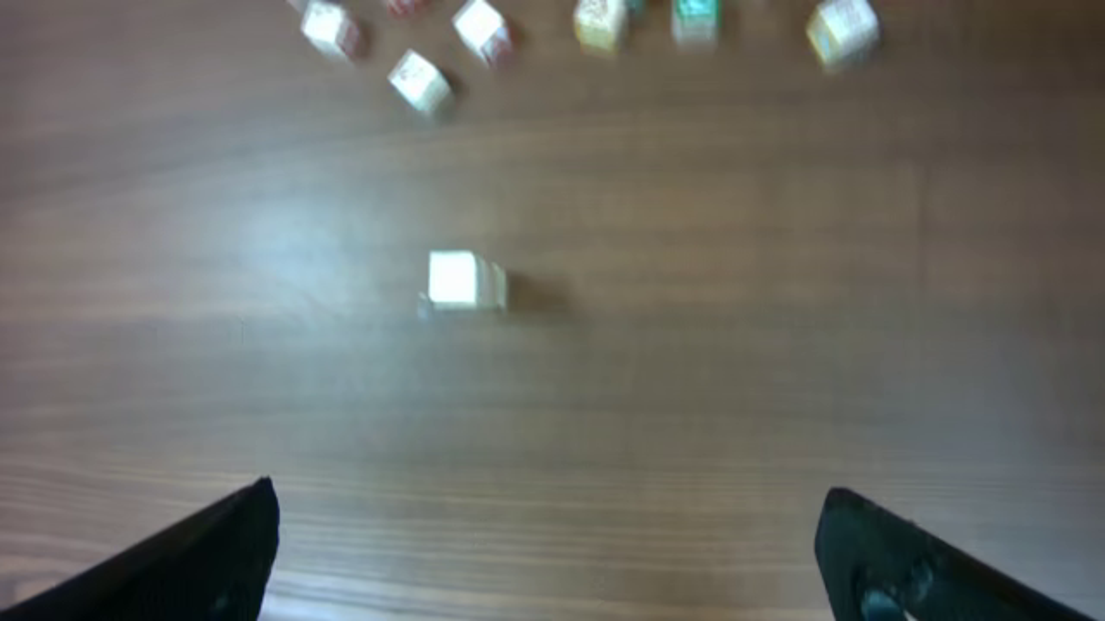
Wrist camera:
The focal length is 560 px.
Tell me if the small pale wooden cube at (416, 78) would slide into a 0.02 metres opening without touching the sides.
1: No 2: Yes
1
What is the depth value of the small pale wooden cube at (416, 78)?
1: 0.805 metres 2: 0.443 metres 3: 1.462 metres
2
